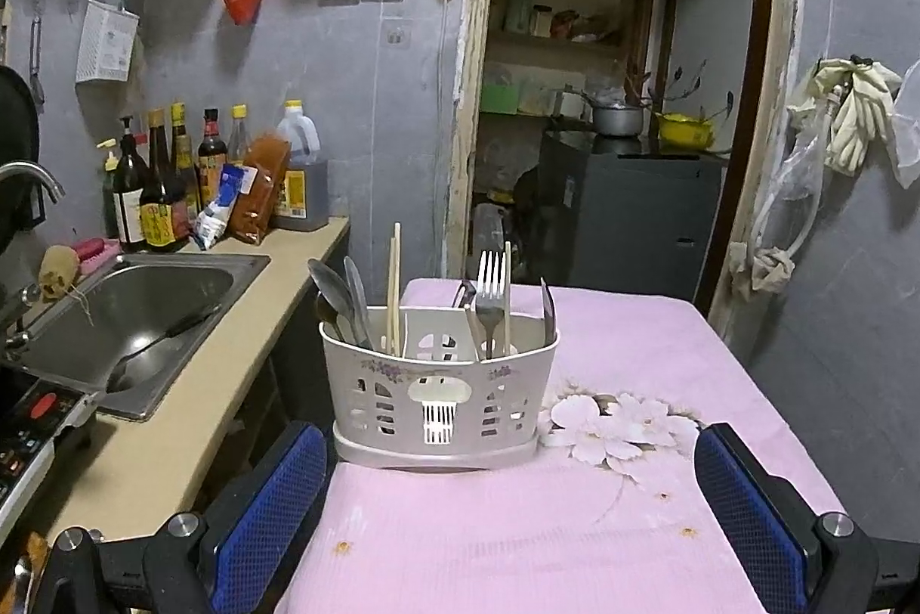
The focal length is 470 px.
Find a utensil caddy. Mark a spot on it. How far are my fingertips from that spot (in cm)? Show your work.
Where the fingertips would meet: at (510, 416), depth ≈ 13.1 cm
Utensil caddy: at (386, 398), depth ≈ 34.3 cm
Forward = object depth - fingertip depth = 34.3 - 13.1 = 21.2 cm
Right of the fingertips ≈ -9.5 cm
Down from the fingertips ≈ 4.4 cm
Total distance = √(forward² + right² + down²) = √(21.2² + (-9.5)² + 4.4²) = 23.6 cm
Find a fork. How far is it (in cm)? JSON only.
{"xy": [490, 292], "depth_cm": 39.0}
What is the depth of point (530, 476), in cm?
39.3
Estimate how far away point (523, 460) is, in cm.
40.8
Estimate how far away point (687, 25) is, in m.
1.607
